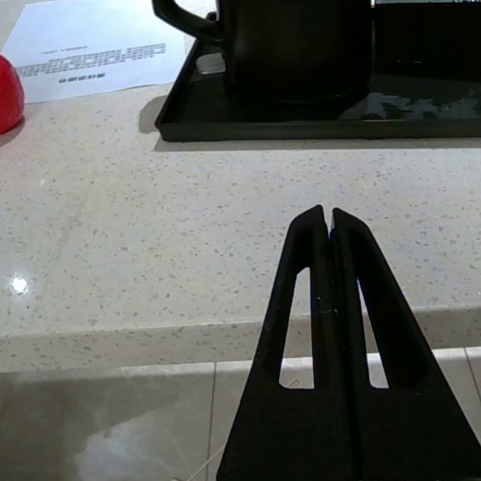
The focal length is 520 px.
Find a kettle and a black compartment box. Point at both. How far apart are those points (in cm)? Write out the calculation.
Kettle: at (291, 28), depth: about 40.9 cm
Black compartment box: at (448, 28), depth: about 45.7 cm
Offset in the image plane: about 14.1 cm
Depth offset = 45.7 - 40.9 = 4.8 cm
Straight-line distance = sqrt(offset in the image plane^2 + depth offset^2) = sqrt(14.1^2 + 4.8^2) = 14.9 cm
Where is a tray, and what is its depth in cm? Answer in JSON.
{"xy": [416, 104], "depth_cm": 44.2}
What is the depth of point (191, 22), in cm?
44.1
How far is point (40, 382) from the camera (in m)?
1.257
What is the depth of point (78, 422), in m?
1.177
